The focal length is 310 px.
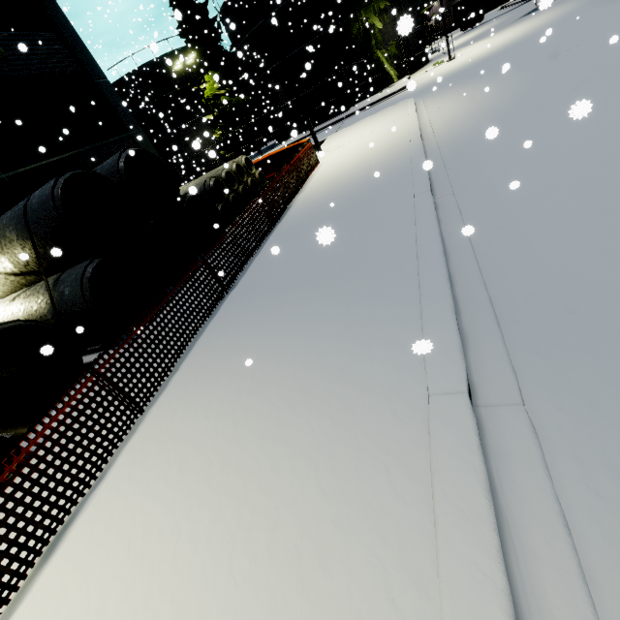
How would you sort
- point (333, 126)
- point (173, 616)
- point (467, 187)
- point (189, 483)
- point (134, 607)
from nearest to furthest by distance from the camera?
point (173, 616), point (134, 607), point (189, 483), point (467, 187), point (333, 126)

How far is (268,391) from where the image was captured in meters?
3.82

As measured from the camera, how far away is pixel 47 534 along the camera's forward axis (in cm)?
358

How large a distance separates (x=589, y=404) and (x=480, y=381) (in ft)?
2.57

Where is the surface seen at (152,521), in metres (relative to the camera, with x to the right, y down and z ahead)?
(-1.57, 2.11, 3.09)

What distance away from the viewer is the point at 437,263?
4277 mm

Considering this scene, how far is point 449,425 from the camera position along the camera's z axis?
8.30ft

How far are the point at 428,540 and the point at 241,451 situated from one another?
1.95 metres

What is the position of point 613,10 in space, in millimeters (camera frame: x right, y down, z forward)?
(13272, -13102, 13547)

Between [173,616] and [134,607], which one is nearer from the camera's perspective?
[173,616]

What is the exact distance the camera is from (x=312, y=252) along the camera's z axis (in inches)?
259

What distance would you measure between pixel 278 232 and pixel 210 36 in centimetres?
3297

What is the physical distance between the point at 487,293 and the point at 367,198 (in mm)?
4778

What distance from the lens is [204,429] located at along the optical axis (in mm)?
3791

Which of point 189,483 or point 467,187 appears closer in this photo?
point 189,483

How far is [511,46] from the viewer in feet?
58.4

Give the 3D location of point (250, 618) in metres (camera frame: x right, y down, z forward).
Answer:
(-0.41, 2.13, 2.14)

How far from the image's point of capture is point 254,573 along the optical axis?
235 centimetres

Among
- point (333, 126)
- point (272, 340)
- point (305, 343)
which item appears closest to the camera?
point (305, 343)

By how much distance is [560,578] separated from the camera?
181cm

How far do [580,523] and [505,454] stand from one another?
53cm

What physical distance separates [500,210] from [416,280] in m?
2.33

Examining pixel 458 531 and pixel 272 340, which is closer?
pixel 458 531
